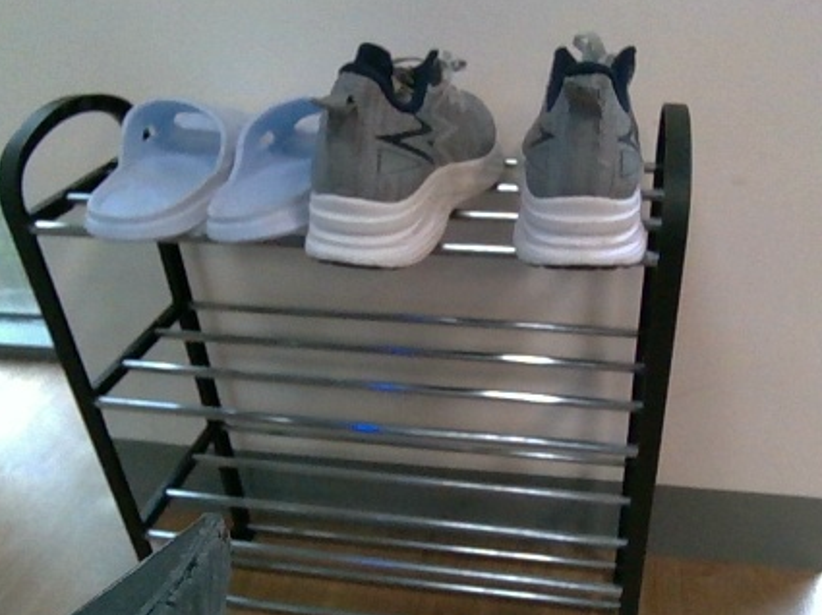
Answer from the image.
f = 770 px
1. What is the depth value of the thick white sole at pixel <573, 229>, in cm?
47.6cm.
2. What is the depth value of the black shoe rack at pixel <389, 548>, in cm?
99.0cm.
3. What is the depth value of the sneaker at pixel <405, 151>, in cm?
48.6cm.
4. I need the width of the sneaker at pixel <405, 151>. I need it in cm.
13.3cm.
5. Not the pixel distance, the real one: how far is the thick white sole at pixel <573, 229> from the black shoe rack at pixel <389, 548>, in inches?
24.8in.
